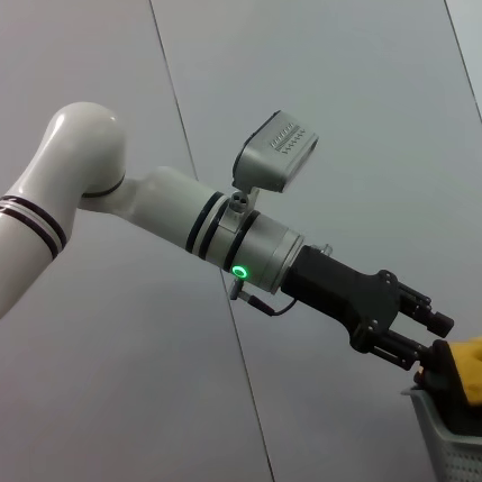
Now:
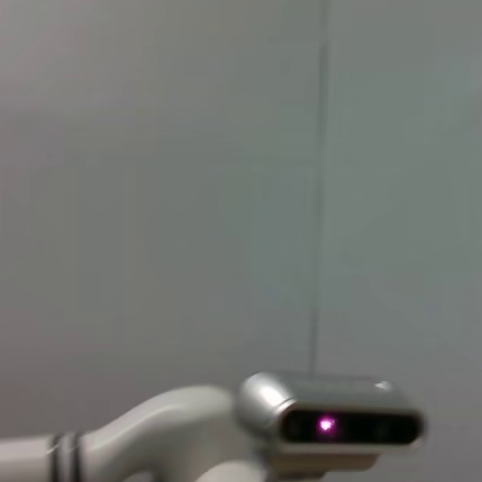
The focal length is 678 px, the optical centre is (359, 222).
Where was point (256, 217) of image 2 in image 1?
[114, 110]
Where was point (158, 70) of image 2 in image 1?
out of view
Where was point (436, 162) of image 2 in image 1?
[268, 19]
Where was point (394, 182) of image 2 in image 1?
[235, 47]
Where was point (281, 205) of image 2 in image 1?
[134, 93]
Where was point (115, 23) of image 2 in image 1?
out of view
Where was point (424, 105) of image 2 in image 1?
out of view
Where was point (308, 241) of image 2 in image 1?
[171, 120]
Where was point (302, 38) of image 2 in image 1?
out of view
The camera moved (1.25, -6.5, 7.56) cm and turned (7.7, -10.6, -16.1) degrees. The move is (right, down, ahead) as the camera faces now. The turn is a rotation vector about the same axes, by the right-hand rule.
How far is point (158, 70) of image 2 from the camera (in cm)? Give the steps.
In image 1: out of view, so can't triangulate
Depth ~ 73.7 cm
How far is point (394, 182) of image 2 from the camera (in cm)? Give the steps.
In image 1: (235, 47)
Lens distortion: small
Without the rotation = (235, 47) rotated by (-7.7, 10.6, 16.1) degrees = (401, 133)
Parallax in y = 133 - 182 = -49 px
Pixels from centre = 133 - 222 = -89 px
Depth = (focal length * move down - pixels from centre * move ahead) / parallax = (678 * (-6.5) - (-89) * 7.56) / (-49) = (-4407 - (-672.84)) / (-49) = -3734.16 / (-49) = 76.2 cm
